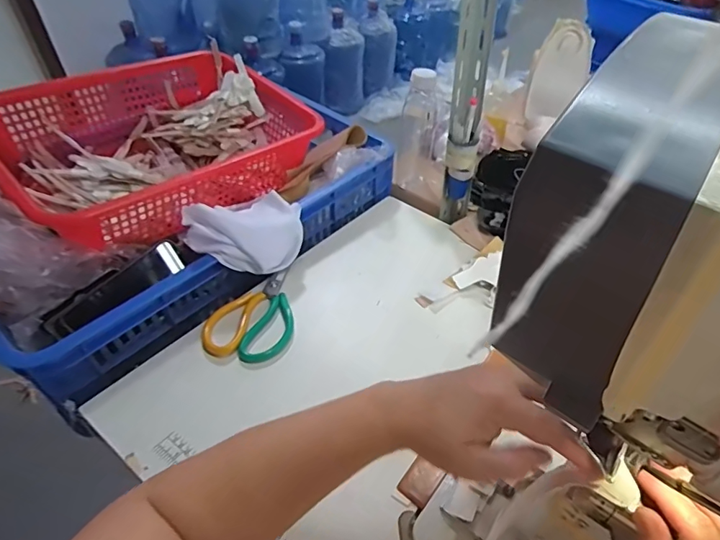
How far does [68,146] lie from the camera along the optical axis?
78.7cm

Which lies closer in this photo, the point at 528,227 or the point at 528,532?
the point at 528,227

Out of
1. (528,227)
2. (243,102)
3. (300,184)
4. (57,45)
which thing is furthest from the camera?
(57,45)

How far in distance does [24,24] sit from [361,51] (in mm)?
1304

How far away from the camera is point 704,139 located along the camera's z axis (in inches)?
4.84

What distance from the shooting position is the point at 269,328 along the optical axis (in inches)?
24.20

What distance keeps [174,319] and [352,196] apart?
12.80 inches

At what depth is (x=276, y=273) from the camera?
2.198ft

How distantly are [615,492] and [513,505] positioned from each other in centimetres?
17.3

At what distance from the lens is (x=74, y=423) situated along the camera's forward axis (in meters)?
0.592

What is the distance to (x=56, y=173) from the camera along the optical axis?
0.715m

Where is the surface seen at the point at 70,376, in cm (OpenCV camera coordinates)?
(-31.3, 11.6, 56.4)

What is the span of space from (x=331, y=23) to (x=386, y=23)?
0.364 metres

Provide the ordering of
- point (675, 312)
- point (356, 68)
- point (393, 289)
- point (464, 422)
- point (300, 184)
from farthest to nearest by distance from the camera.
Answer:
1. point (356, 68)
2. point (300, 184)
3. point (393, 289)
4. point (464, 422)
5. point (675, 312)

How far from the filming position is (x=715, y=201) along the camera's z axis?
115 mm

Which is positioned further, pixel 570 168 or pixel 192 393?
pixel 192 393

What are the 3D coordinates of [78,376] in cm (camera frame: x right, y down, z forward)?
(-30.8, 11.8, 57.0)

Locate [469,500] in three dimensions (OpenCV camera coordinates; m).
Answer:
(0.101, 0.212, 0.439)

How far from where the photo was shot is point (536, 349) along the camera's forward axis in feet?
0.650

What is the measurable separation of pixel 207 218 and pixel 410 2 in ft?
7.669

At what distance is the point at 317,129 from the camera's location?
30.07 inches

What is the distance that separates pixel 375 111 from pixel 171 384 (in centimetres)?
220.1

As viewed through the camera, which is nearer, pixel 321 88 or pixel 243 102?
pixel 243 102
